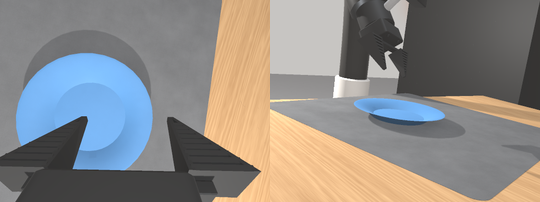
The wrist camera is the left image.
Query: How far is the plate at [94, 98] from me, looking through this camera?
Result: The camera is 177 mm from the plate at [94, 98].
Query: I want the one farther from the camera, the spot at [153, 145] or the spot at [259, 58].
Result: The spot at [259, 58] is farther.
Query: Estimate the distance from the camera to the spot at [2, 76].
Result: Maybe 164 mm.
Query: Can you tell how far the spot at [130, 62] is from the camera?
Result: Its depth is about 191 mm.
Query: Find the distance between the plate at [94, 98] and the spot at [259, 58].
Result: It's about 277 mm.
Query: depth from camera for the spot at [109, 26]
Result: 189 mm from the camera.
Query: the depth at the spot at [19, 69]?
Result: 167 mm.
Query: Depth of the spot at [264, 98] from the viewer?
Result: 227 mm.
